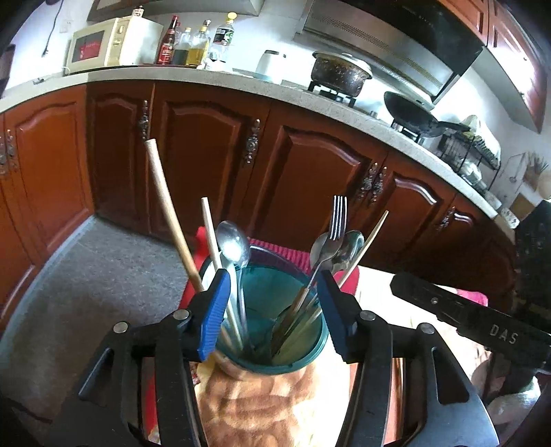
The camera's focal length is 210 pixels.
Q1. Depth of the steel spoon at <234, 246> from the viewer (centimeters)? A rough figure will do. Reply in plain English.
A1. Looks like 19 centimeters.

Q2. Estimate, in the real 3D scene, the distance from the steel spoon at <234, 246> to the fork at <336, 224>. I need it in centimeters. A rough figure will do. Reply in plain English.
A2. About 10 centimeters.

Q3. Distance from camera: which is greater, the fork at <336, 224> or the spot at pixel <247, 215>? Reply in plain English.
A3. the spot at pixel <247, 215>

